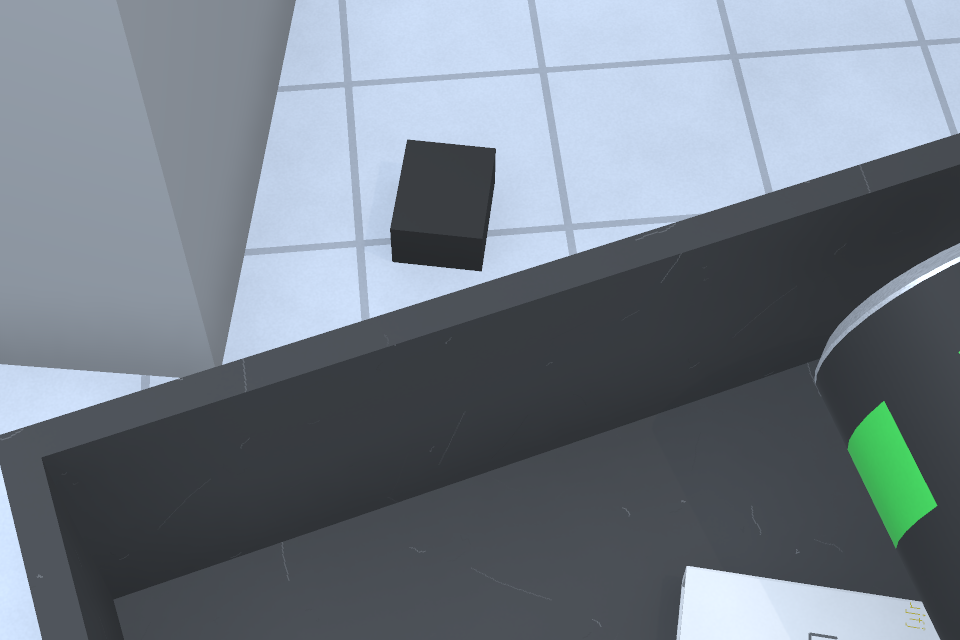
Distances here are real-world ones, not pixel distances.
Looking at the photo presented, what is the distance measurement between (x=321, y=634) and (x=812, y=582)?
11.6 centimetres

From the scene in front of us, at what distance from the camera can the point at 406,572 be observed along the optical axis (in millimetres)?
361

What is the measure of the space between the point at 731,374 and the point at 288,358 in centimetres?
12.6

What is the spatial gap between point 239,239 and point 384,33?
9.0cm

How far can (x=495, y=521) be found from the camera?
0.37 meters

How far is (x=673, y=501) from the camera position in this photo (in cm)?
37.2

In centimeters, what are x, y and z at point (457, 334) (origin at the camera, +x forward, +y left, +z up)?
(31.7, 0.5, -0.3)

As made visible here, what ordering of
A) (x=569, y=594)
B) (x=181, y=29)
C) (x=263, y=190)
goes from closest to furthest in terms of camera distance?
(x=181, y=29), (x=569, y=594), (x=263, y=190)

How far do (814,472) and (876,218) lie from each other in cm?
6.9

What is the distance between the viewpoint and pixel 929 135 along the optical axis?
1.438 ft

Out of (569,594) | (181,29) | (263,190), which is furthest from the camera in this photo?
(263,190)

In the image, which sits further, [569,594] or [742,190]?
[742,190]

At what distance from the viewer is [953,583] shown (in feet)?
0.97

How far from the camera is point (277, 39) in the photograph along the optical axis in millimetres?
439

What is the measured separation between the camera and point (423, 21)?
1.511 feet

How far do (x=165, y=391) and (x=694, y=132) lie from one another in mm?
195

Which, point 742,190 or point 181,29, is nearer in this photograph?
point 181,29

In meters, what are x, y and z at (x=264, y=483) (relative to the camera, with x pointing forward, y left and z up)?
(0.338, 0.048, -0.036)

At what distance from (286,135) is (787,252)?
16.1 centimetres

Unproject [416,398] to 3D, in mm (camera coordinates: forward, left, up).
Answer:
(332, 14, -17)

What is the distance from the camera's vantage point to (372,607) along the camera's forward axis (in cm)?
35.6

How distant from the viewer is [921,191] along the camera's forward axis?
1.118 ft

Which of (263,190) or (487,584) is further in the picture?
(263,190)
